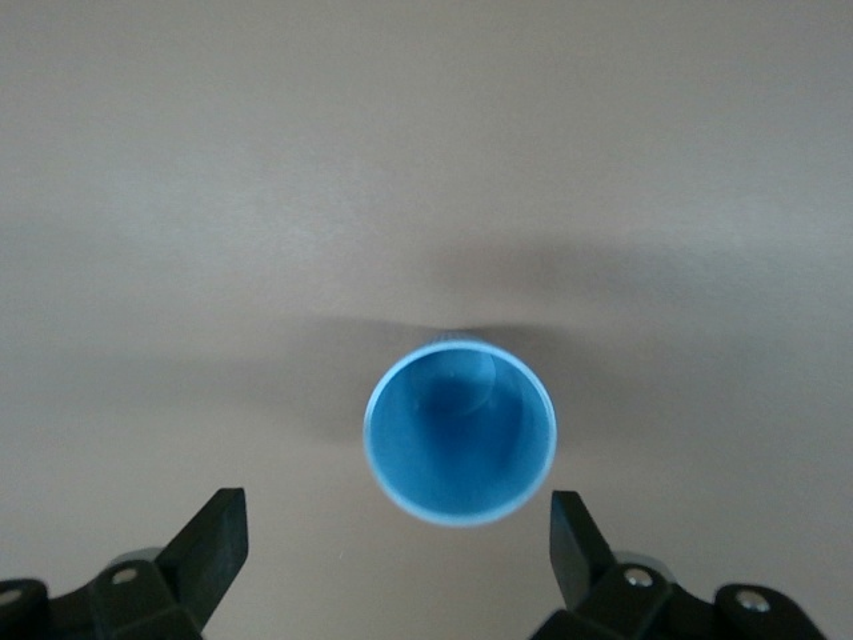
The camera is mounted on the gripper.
How far would my fingertips travel in a straight line to get to the cup?

roughly 158 mm

